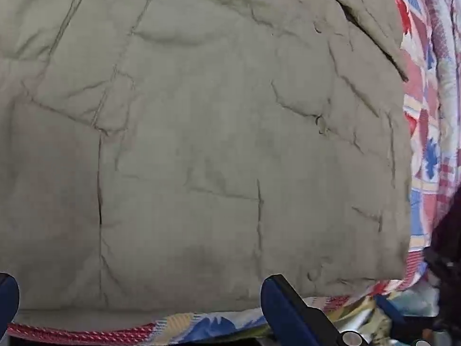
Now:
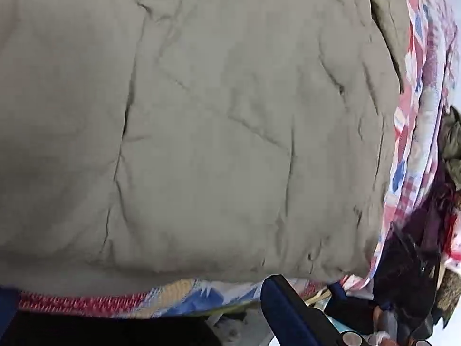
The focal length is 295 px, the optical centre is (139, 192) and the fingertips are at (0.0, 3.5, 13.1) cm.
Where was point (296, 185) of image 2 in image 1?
[267, 224]
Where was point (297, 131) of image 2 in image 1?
[261, 179]
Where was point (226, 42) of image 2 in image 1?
[174, 128]
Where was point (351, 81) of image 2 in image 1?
[326, 106]
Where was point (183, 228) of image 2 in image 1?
[159, 279]
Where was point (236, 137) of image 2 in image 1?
[195, 203]
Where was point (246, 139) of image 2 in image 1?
[206, 202]
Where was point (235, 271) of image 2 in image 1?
[223, 302]
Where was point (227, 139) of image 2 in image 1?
[187, 206]
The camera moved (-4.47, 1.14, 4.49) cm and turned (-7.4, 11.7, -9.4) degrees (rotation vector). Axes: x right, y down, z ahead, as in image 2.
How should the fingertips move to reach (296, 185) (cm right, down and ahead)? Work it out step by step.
Same point in image 1: (267, 224)
Lens distortion: too large to triangulate
Depth ≈ 15.1 cm
Right of the camera ≈ 9.0 cm
Down from the camera ≈ -0.4 cm
From the fingertips = (right, down, depth) - fingertips = (9.0, -0.4, 15.1) - (0.0, 3.5, 13.1) = (9.0, -3.9, 2.0) cm
If I closed now, would that point be between the fingertips? no
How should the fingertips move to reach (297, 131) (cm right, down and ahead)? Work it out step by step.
Same point in image 1: (261, 179)
Lens distortion: too large to triangulate
Depth ≈ 14.6 cm
Right of the camera ≈ 8.9 cm
Down from the camera ≈ -3.4 cm
From the fingertips = (right, down, depth) - fingertips = (8.9, -3.4, 14.6) - (0.0, 3.5, 13.1) = (8.9, -6.9, 1.5) cm
If I closed now, would that point be between the fingertips? no
